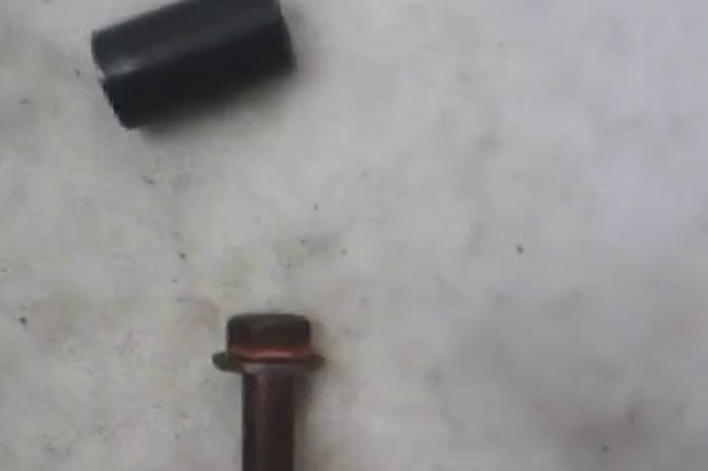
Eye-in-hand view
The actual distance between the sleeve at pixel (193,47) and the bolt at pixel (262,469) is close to 75 millimetres.
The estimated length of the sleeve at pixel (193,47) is 34 millimetres.
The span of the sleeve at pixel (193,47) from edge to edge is 18 millimetres.
